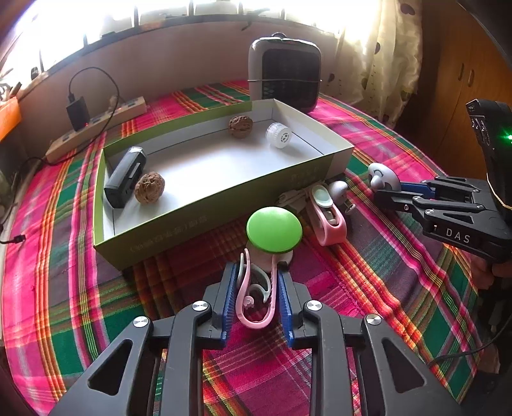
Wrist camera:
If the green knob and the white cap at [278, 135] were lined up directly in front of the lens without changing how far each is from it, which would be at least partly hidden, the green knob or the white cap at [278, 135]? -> the white cap
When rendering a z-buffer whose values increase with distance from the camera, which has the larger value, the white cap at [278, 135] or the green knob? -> the white cap
